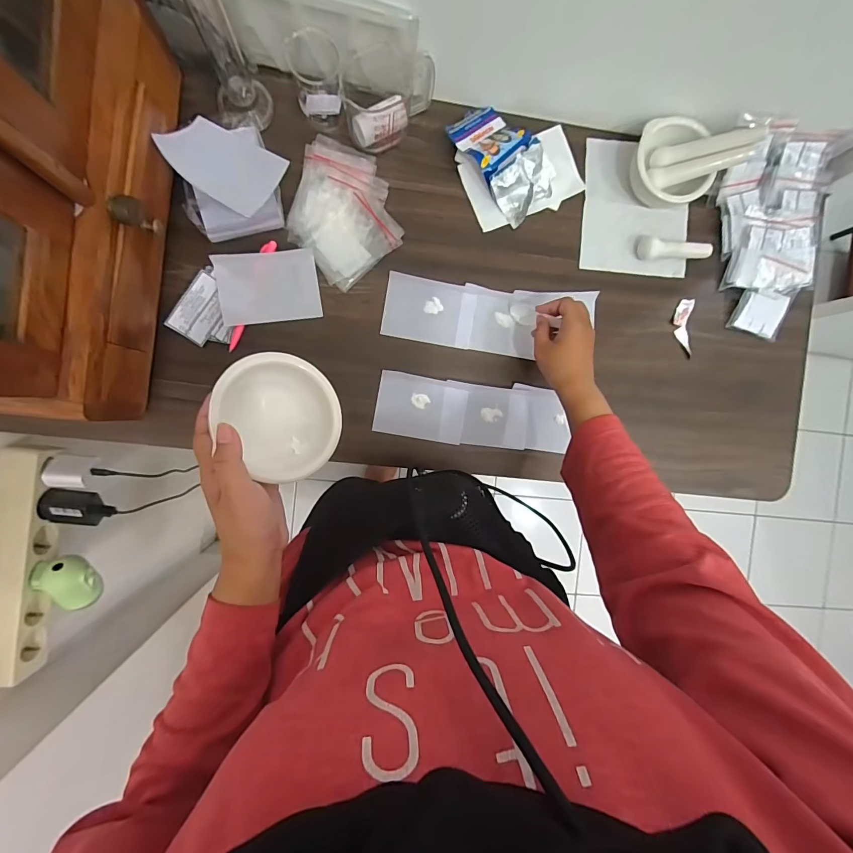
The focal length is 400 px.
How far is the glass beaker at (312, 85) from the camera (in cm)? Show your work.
Opposite edges: (304, 28), (332, 129)
Real span ≈ 11.4 cm
Span in the image = sqrt((332 - 304)^2 + (129 - 28)^2) = 105 px
Distance from the camera = focal length * real span / span in the image = 400 * 11.4 / 105 = 43.4 cm
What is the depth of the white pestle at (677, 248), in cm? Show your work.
Opposite edges: (635, 248), (713, 248)
Real span ≈ 9.9 cm
Span in the image = 713 - 635 = 78 px
Distance from the camera = focal length * real span / span in the image = 400 * 9.9 / 78 = 50.8 cm
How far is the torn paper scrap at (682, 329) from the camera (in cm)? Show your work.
Opposite edges: (691, 299), (687, 357)
Real span ≈ 7.7 cm
Span in the image = sqrt((691 - 687)^2 + (357 - 299)^2) = 58 px
Distance from the camera = focal length * real span / span in the image = 400 * 7.7 / 58 = 53.1 cm
